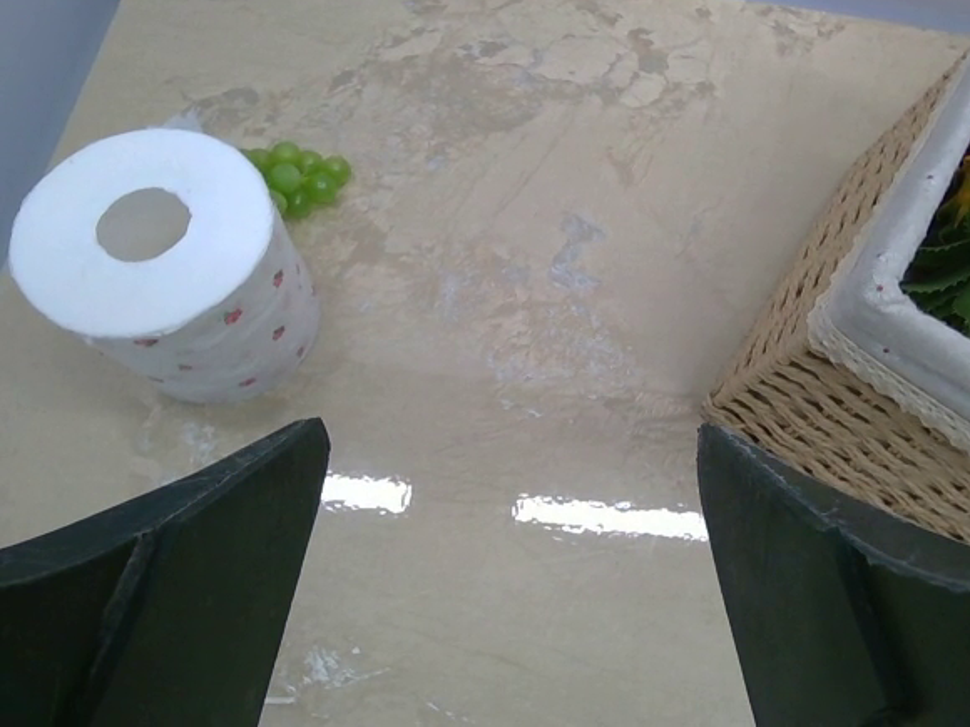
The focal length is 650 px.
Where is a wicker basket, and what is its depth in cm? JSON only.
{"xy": [786, 396], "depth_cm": 33.5}
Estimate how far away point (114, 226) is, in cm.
29.3
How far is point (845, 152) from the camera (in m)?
0.500
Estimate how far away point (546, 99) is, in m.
0.486
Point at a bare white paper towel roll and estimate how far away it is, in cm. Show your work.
Position in the image: (213, 318)
Endpoints: (114, 357), (243, 156)
Size in pixels = √((243 − 114)² + (357 − 156)²) = 239 px
Real size ≈ 10.9 cm
Depth = focal length × real size ÷ size in pixels = 650 × 10.9 ÷ 239 = 29.6 cm
